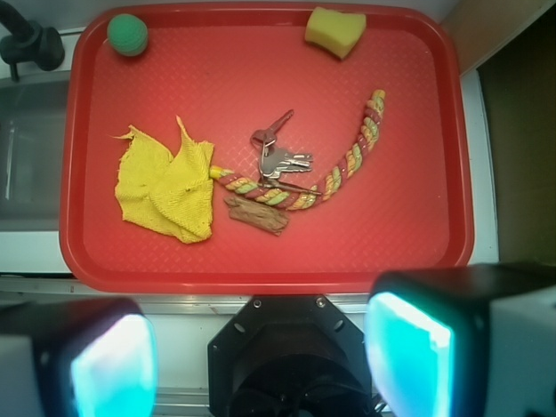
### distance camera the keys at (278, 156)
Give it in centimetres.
29 cm.

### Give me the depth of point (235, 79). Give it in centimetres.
30 cm.

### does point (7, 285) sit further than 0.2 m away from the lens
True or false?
True.

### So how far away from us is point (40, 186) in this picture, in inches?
11 in.

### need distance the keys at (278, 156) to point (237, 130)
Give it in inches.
2 in.

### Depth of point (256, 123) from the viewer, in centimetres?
30 cm.

